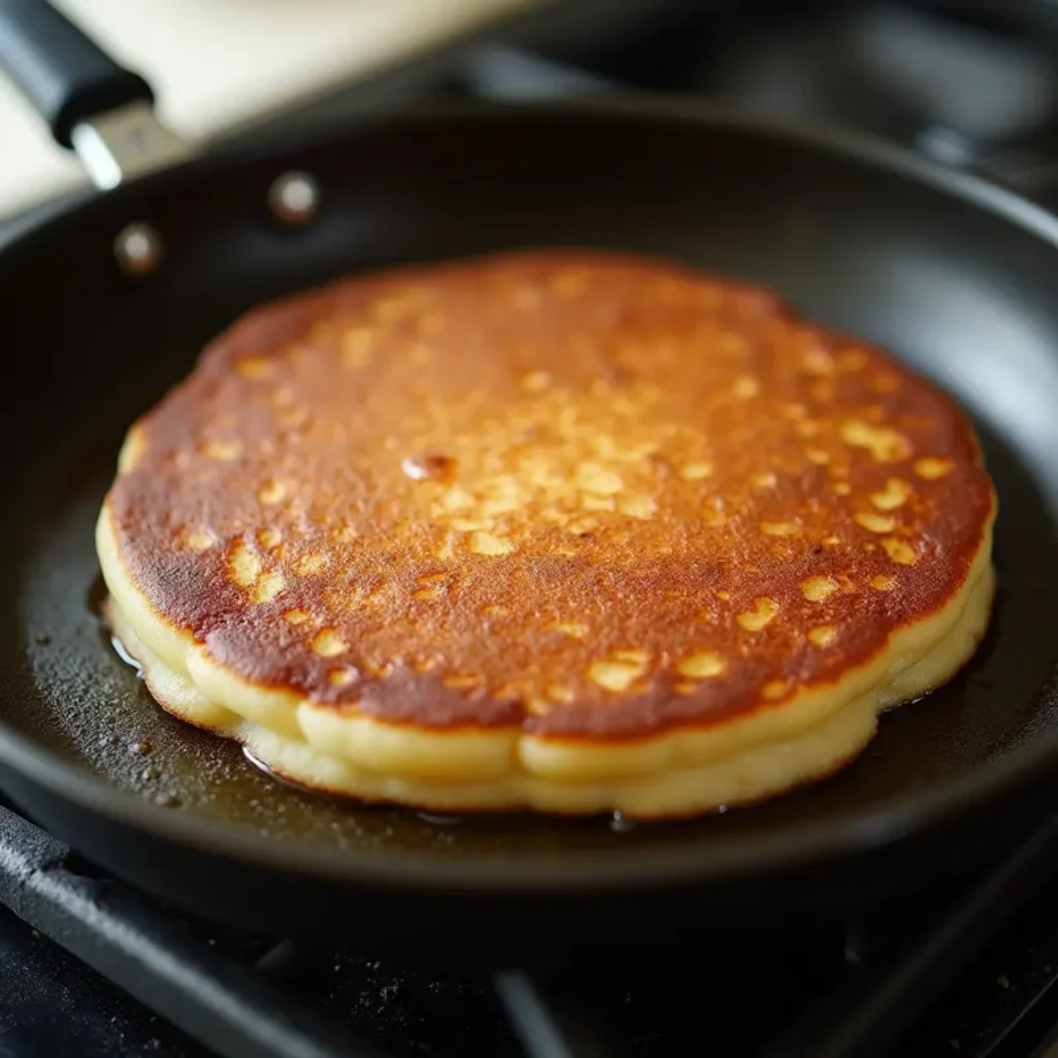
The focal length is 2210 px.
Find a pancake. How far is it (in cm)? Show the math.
Position in the image: (546, 541)
Opposite edges: (97, 534), (989, 541)
Size in pixels = √((989 - 97)² + (541 - 534)²) = 892 px
True size ≈ 16.5 cm
Distance = focal length · true size / size in pixels = 2210 · 16.5 / 892 = 40.9 cm
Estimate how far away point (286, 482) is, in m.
0.430
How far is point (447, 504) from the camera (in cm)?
41.8
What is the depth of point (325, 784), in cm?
37.5
